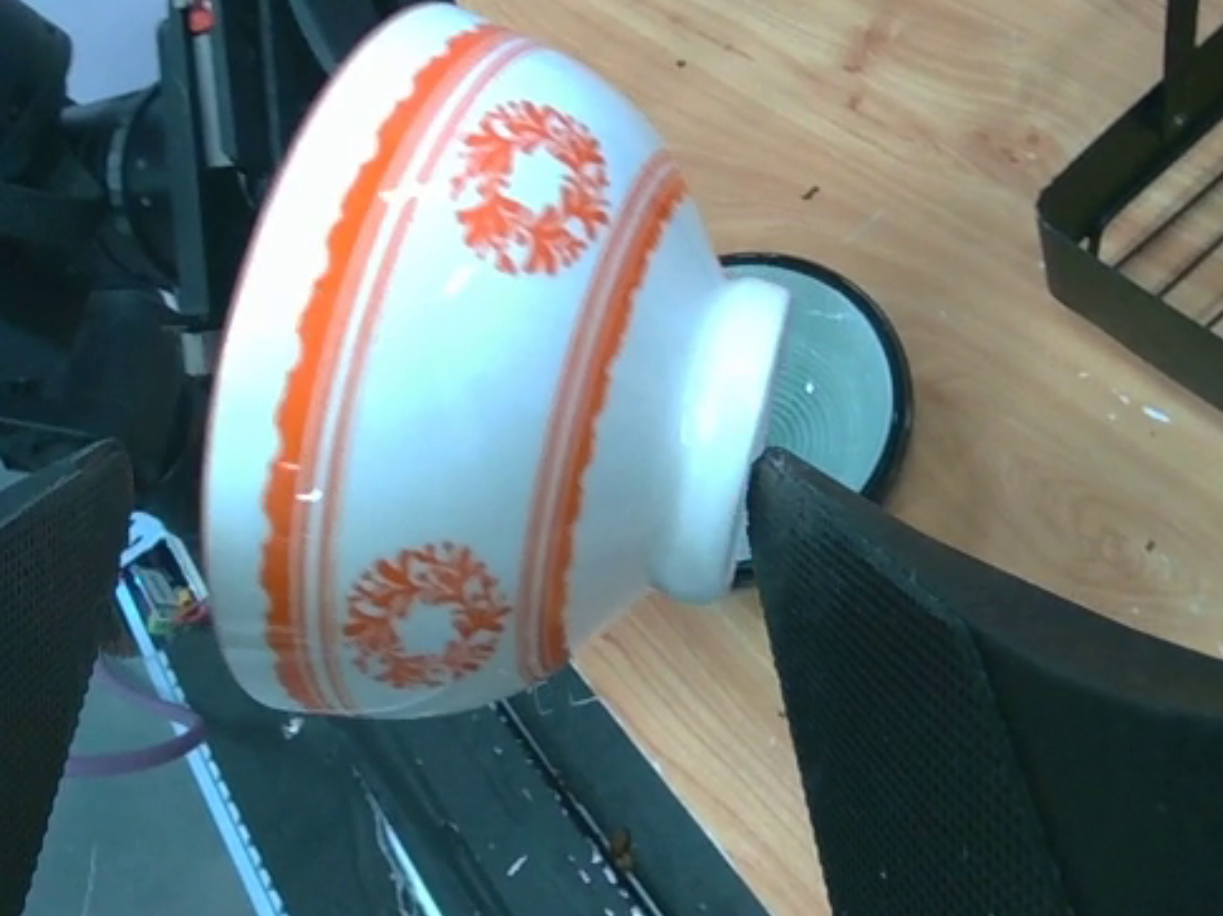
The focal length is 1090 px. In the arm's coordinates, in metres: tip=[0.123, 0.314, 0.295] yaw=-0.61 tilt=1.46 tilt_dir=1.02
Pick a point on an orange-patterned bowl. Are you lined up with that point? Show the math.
Orange-patterned bowl: pixel (500, 346)
Going straight down, the gripper lands at: (857, 802)
Error right in the image ≈ 0.020 m (as if seen from straight overhead; perspective puts the point's pixel left of the landing spot)
Error up in the image ≈ 0.002 m
Image right, in the arm's axes = (cos(yaw), sin(yaw)) = (cos(-0.61), sin(-0.61)) = (0.820, -0.573)
Image up, in the arm's axes = (-sin(yaw), cos(yaw)) = (0.573, 0.820)
Move = error right * image right + error up * image up = 0.020 * (0.820, -0.573) + 0.002 * (0.573, 0.820) = (0.018, -0.010) m
Goal = tip + move = (0.123, 0.314) + (0.018, -0.010) = (0.141, 0.304) m
Length of the move = sqrt(0.018^2 + (-0.010)^2) = 0.021 m
Lined up (within 0.02 m)? 0.021 >= 0.02, so no
